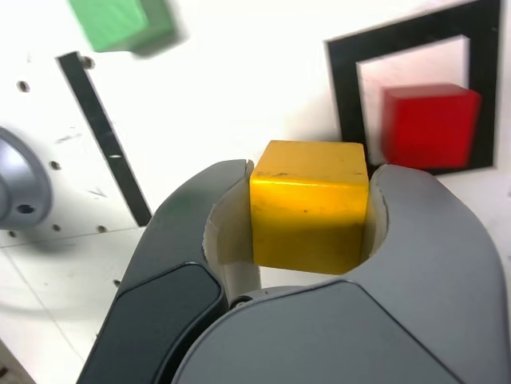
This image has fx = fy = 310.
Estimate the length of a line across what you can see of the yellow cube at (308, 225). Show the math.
Real size ≈ 5.3 cm
Opposite edges: (307, 271), (310, 142)
Apparent size = √((310 − 307)² + (271 − 142)²) = 129 px
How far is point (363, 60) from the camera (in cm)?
19.6
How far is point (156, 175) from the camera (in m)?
0.260
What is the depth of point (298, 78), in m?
0.208
